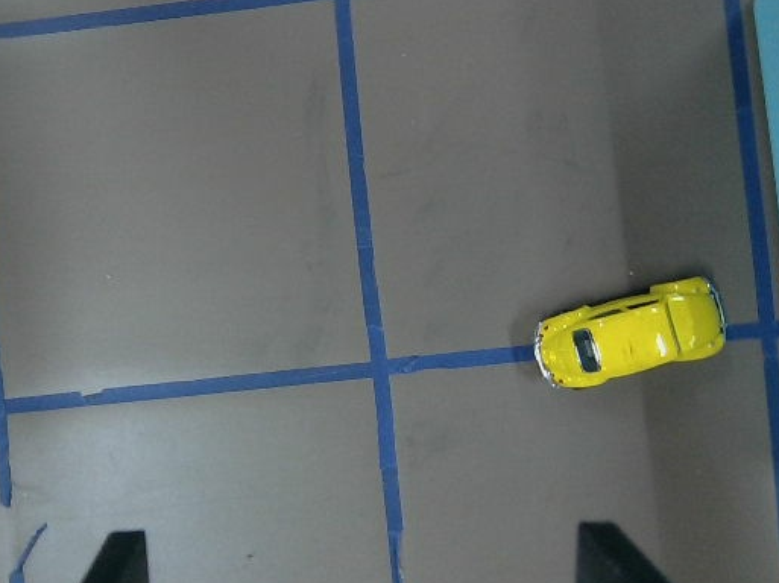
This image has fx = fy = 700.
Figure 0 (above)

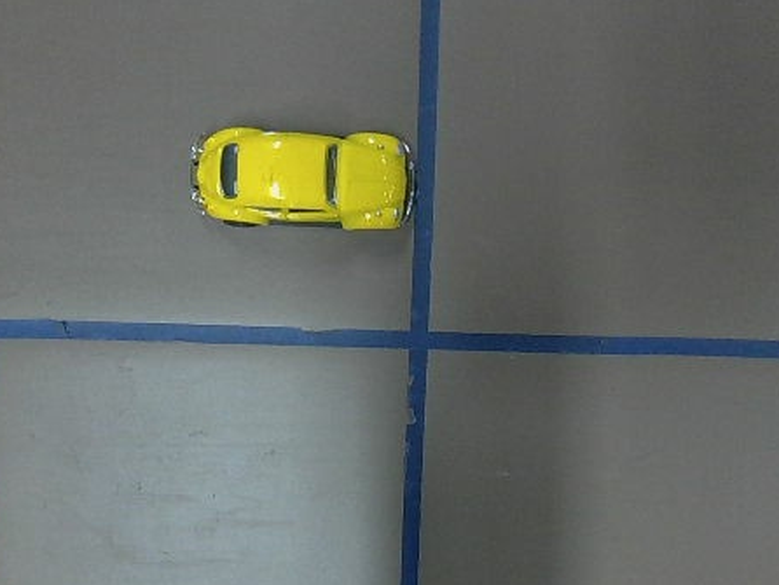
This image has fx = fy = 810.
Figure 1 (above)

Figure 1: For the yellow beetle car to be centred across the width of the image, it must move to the right.
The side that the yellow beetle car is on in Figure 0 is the right.
